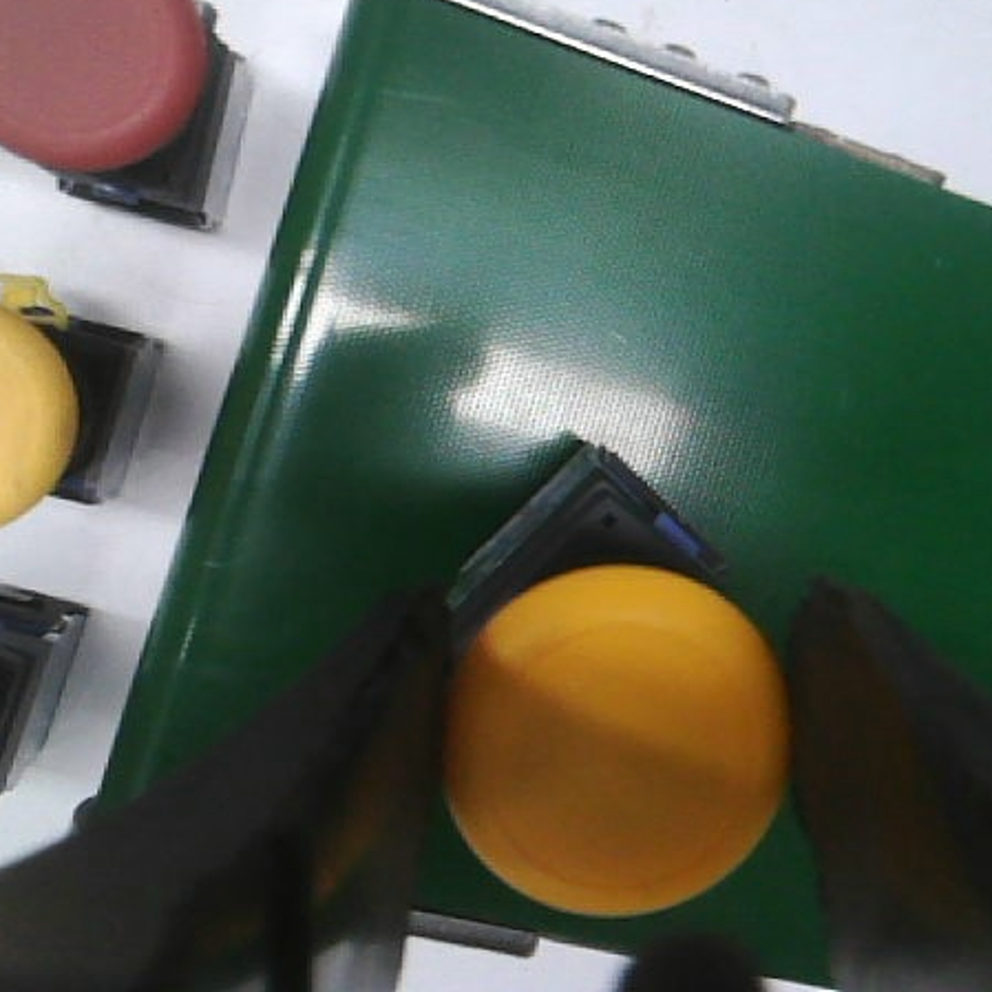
Question: Which side of the yellow button at (615,716) is the red button at (71,36) not on, left or right?
Answer: right

Question: In top-left-origin pixel coordinates, would checking whether the y of the yellow button at (615,716) exceeds the y of the red button at (71,36) return true?
Answer: yes

Question: Would a person facing the camera need to reach to their left to get the red button at (71,36)?
Answer: no

Question: With a dark bar growing down from the image's top, would the yellow button at (615,716) stay uncovered longer than the red button at (71,36)?
Answer: yes

